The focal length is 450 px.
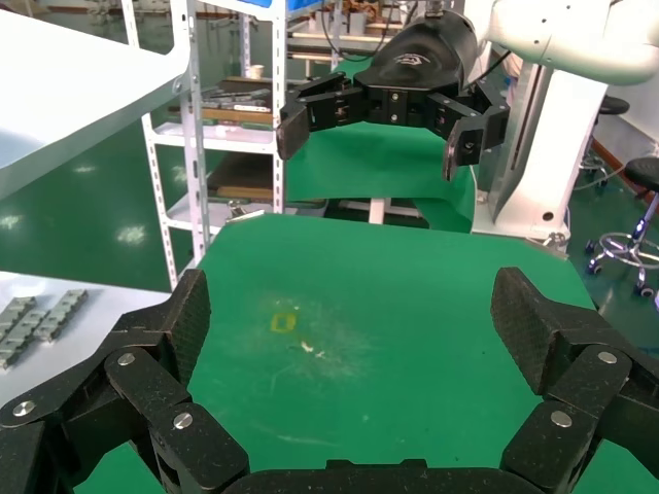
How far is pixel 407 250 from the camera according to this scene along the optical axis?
73.9cm

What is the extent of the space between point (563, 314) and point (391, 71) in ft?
0.80

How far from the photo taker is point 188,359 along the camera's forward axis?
0.13 m

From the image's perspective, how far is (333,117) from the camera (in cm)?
32.4

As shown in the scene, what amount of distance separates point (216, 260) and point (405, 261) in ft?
0.96

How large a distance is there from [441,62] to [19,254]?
7.231 ft

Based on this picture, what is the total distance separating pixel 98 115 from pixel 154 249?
5.801 feet

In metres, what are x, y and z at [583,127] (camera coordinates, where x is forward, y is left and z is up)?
(1.689, -0.946, 0.448)

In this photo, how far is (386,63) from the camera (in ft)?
1.07

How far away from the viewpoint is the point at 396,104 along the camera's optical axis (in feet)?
1.04

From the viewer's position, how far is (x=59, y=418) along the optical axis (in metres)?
0.09

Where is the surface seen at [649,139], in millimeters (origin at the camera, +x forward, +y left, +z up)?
(2827, -1993, 671)

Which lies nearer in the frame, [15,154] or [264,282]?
[15,154]

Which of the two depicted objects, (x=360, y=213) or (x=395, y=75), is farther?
(x=360, y=213)

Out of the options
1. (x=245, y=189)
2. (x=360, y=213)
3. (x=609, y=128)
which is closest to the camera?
(x=245, y=189)

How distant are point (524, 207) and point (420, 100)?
5.712 feet

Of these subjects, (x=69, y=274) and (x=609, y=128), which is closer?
(x=69, y=274)

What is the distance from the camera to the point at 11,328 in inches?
25.48

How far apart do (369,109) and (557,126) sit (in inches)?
64.90

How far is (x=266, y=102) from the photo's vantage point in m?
1.53

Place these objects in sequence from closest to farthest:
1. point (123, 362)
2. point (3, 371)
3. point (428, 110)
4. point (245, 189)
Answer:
point (123, 362)
point (428, 110)
point (3, 371)
point (245, 189)

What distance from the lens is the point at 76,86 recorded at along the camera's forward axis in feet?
1.59

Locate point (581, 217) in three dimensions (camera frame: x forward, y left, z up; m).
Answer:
(2.640, -1.469, 0.171)
